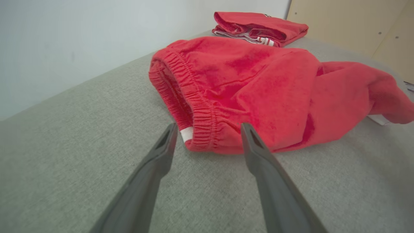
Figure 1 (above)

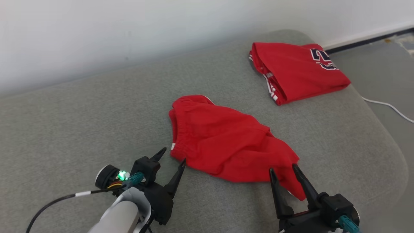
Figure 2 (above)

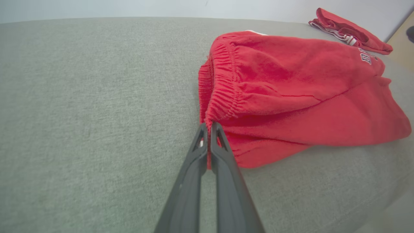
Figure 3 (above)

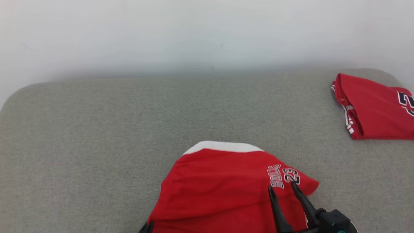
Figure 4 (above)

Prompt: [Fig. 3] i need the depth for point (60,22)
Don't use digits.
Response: Eleven inches.

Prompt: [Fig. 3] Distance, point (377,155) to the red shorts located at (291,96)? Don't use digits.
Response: Six inches.

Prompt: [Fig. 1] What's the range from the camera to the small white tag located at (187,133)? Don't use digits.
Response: Seven inches.

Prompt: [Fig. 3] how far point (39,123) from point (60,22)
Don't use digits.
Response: Ten inches.

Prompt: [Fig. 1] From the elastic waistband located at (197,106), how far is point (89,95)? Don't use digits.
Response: Seven inches.

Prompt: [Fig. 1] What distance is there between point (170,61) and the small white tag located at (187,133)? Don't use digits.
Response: Three inches.

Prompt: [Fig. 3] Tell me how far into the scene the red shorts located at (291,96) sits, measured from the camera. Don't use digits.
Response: Six inches.

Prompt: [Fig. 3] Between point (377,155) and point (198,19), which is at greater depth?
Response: Point (198,19).

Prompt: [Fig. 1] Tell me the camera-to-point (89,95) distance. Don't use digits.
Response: Nine inches.

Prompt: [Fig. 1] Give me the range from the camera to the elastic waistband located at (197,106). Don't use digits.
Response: Six inches.

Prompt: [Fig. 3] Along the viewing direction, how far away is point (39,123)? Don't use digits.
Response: Six inches.

